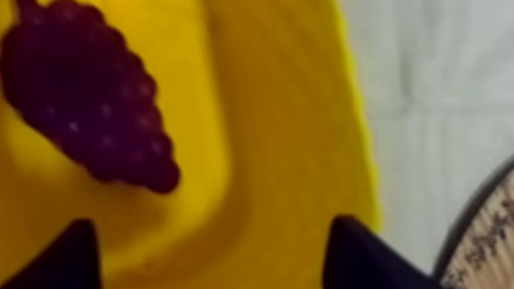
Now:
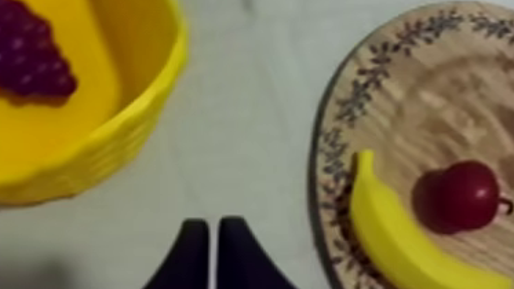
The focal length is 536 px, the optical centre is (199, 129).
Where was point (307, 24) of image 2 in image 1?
[463, 124]
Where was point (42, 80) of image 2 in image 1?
[132, 166]
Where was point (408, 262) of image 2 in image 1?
out of view
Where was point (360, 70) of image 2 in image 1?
[504, 201]
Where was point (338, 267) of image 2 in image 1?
out of view
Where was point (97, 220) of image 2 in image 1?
out of view
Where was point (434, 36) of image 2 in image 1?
out of view
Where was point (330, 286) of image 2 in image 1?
out of view
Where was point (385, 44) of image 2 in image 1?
out of view
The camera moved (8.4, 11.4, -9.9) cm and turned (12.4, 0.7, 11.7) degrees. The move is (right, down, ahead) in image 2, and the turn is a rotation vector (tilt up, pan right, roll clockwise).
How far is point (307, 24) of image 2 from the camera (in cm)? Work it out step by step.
In image 1: (463, 124)
Lens distortion: too large to triangulate
Depth ≈ 41.4 cm
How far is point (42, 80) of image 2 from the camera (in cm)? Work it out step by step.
In image 1: (132, 166)
Lens distortion: too large to triangulate
Depth ≈ 35.2 cm
